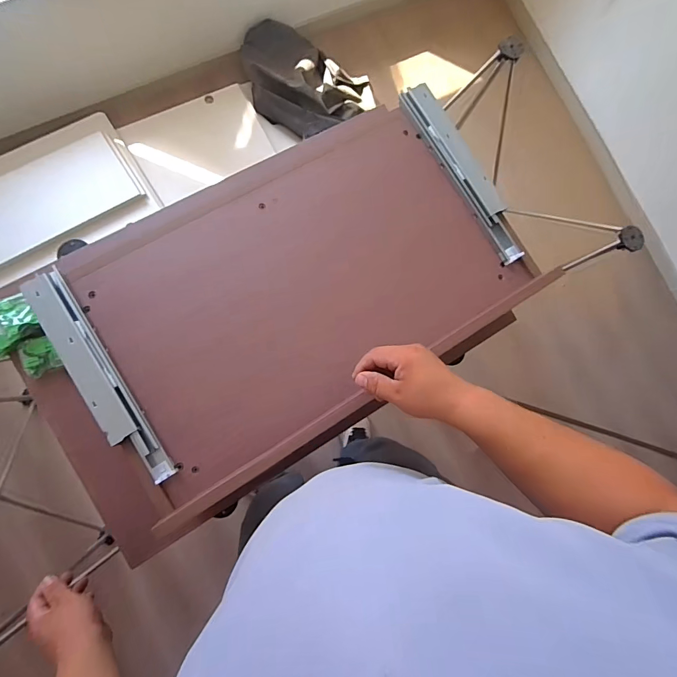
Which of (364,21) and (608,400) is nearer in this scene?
(608,400)

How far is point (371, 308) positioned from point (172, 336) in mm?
382

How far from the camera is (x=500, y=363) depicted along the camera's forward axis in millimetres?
1731

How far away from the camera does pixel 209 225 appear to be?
677 millimetres

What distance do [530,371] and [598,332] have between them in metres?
0.35

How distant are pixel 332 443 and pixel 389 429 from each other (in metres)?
0.26

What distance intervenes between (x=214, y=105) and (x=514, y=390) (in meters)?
1.75

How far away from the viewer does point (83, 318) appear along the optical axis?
606 mm

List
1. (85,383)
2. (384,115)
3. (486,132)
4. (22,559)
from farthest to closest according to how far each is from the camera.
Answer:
(22,559) > (486,132) > (384,115) > (85,383)

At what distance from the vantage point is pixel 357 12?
212.9 centimetres

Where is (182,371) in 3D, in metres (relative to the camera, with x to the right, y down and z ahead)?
(-0.262, 0.056, 0.654)

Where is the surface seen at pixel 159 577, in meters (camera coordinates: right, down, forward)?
(-0.578, 0.774, 1.261)

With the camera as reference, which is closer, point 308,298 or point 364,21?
point 308,298

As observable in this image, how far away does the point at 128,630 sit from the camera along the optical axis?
1.30 meters

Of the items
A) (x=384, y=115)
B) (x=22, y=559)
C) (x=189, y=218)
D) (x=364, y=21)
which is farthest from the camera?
(x=364, y=21)

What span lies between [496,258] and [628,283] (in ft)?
4.65

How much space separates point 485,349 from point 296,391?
119.1 cm

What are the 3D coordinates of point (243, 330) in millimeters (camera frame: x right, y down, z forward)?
(-180, -14, 736)

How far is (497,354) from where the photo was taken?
171.4 centimetres

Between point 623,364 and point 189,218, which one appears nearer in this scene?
point 189,218

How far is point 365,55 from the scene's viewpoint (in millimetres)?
2252

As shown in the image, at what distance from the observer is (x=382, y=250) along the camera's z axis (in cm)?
78.7

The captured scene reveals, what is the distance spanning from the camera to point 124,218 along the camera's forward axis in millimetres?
1407
